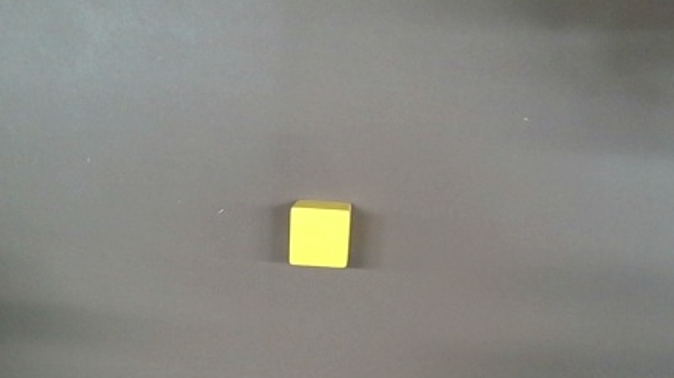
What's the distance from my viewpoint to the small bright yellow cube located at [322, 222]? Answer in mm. ~513 mm
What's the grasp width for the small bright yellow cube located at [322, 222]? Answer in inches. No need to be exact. ~2 in
